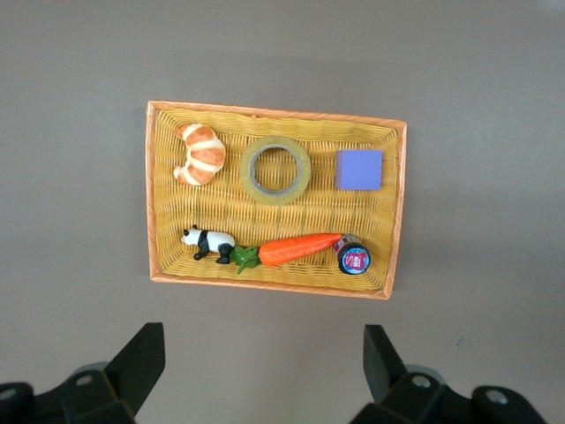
[request] Give the depth of the tape at x=247, y=172 relative to the camera. Answer in centimetres. Leave out the unit.
[reply] 53.6
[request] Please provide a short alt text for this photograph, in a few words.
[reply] Wicker basket of assorted small objects on a grey surface
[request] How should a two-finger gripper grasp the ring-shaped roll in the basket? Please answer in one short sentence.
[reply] Place one finger inside the central hole and the other outside, then close gently on the ring's wall.
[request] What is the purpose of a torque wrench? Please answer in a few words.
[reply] Tightening fasteners to a specified torque
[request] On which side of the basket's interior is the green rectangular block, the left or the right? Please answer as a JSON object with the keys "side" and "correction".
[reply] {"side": "right", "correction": "The rectangular block is blue-purple, not green."}
